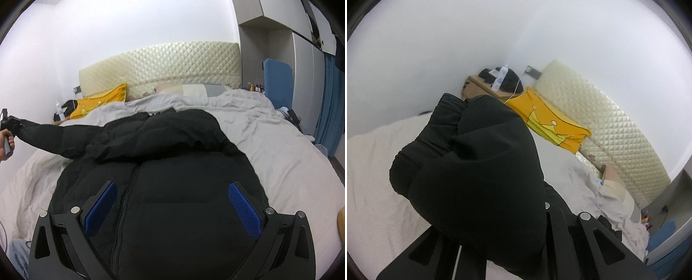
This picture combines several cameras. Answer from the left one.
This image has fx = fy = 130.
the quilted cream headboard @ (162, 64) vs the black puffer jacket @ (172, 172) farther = the quilted cream headboard
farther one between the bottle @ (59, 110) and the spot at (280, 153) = the bottle @ (59, 110)
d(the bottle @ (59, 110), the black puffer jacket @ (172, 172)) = 147 cm
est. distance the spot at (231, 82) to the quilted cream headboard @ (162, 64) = 71 cm
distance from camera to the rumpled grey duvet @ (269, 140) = 42 cm
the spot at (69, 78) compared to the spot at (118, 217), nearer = the spot at (118, 217)
